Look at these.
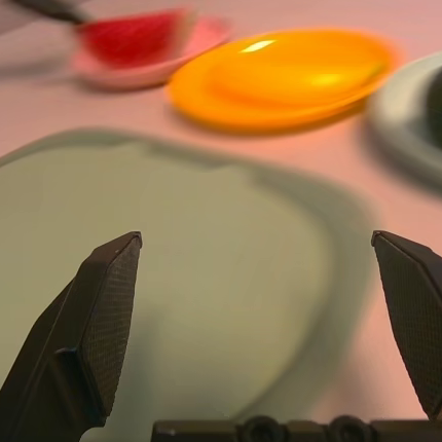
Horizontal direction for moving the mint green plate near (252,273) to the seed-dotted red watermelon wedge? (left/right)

Left

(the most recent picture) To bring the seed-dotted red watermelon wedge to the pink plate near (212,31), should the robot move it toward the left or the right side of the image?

Right

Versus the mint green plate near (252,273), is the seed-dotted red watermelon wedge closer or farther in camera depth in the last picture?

Farther

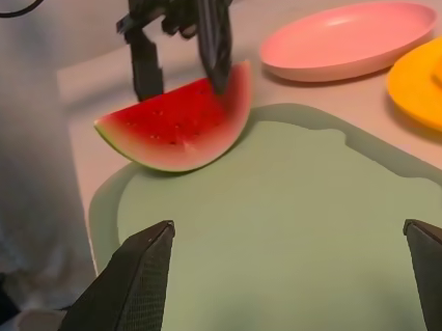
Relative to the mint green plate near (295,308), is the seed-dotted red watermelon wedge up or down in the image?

Up

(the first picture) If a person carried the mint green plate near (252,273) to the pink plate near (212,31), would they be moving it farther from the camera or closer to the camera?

Farther

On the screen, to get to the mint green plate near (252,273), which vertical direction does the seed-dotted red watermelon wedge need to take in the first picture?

Down

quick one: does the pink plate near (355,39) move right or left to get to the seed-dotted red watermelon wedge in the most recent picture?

Left

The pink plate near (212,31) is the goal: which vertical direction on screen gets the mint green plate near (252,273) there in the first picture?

Up

